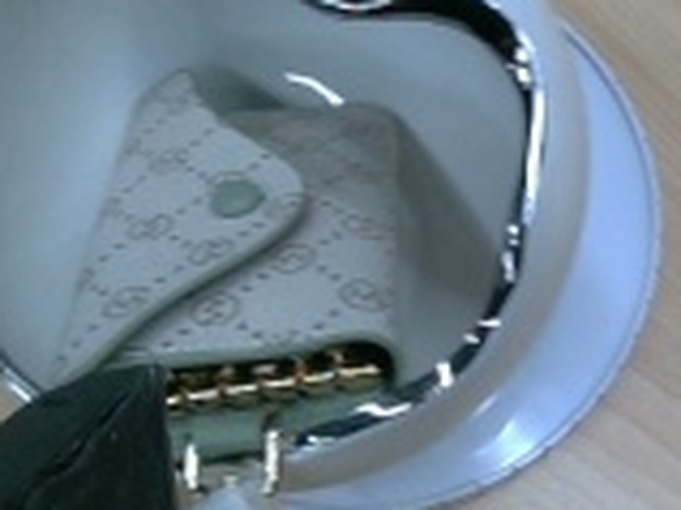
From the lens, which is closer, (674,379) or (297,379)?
(297,379)

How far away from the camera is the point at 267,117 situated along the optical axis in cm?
24.7

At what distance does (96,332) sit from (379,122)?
0.099 m

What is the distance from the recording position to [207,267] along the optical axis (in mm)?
180

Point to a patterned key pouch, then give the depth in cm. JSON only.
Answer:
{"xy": [229, 233], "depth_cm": 18.9}

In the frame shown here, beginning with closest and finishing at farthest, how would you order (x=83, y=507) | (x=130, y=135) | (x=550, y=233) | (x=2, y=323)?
(x=83, y=507) → (x=550, y=233) → (x=2, y=323) → (x=130, y=135)

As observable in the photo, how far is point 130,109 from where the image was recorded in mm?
247

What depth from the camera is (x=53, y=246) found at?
8.80 inches

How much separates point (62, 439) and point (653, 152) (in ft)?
0.763

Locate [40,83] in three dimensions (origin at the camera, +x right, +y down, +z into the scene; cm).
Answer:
(-6.6, -3.8, 23.0)

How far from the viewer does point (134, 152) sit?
0.224 metres

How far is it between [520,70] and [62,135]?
120mm

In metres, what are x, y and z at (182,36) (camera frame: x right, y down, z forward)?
(-0.037, -0.053, 0.247)

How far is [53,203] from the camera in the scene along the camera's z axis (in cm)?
23.0

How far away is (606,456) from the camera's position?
0.794 feet

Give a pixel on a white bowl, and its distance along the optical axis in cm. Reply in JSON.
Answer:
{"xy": [571, 152], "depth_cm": 17.1}

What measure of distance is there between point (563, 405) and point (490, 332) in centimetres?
8.3

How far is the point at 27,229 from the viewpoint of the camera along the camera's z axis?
22.2cm

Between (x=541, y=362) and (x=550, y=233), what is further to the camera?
(x=541, y=362)
